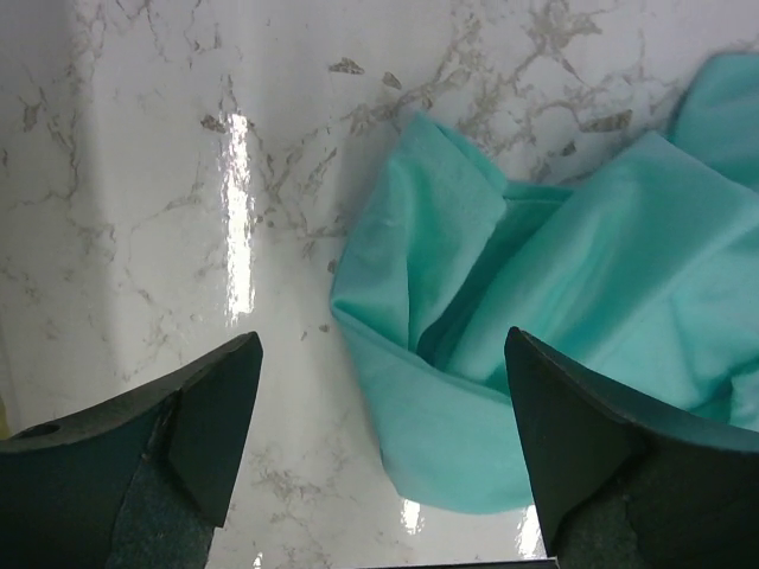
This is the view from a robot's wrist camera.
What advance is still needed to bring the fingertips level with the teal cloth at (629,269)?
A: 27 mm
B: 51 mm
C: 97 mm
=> B: 51 mm
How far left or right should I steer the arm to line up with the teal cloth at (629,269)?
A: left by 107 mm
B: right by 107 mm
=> B: right by 107 mm
